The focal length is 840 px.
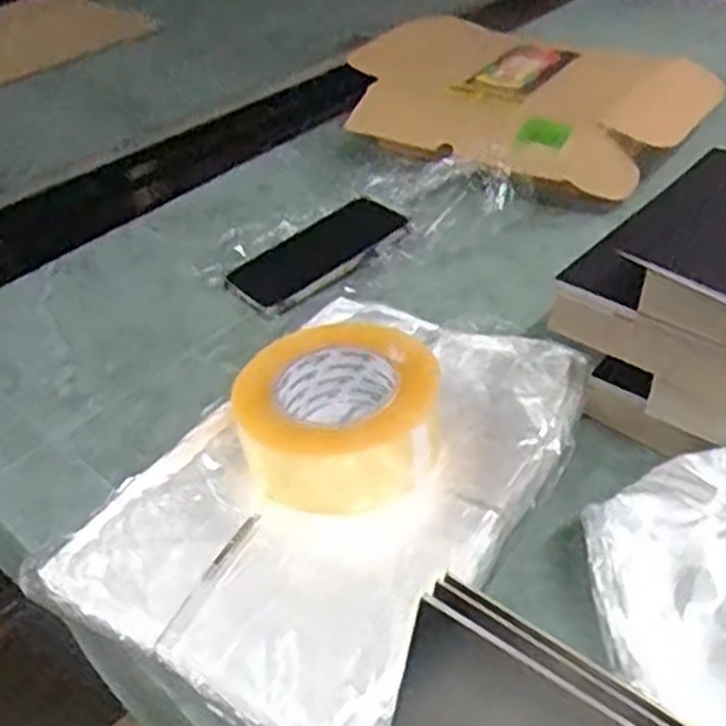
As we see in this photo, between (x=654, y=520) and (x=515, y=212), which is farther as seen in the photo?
(x=515, y=212)

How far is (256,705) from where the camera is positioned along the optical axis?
431 mm

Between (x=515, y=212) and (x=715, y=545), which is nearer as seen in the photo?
(x=715, y=545)

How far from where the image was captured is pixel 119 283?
819mm

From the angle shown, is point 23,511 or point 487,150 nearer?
point 23,511

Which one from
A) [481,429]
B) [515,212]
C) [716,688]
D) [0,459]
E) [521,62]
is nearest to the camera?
[716,688]

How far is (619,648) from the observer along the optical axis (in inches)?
16.54

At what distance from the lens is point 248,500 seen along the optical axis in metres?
0.538

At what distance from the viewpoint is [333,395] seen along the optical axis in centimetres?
59.8

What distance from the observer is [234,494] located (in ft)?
1.785

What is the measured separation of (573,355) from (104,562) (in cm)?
34.5

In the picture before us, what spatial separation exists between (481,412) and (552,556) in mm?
108

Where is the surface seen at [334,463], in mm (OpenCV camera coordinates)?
(-17, 62, 520)

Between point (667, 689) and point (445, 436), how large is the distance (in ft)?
0.686

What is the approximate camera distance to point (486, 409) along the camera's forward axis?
0.577m

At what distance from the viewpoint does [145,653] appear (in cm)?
46.7

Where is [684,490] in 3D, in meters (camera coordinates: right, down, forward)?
(0.180, 0.071, 0.474)

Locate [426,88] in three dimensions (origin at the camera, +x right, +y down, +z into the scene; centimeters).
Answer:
(7.1, -30.7, 93.3)

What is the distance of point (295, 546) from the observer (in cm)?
50.6

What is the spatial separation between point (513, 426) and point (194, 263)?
1.220 ft

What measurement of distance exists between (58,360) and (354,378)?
0.287 metres

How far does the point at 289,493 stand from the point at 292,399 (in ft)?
0.257

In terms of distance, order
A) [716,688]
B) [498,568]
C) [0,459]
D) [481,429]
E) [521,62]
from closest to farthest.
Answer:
[716,688] → [498,568] → [481,429] → [0,459] → [521,62]
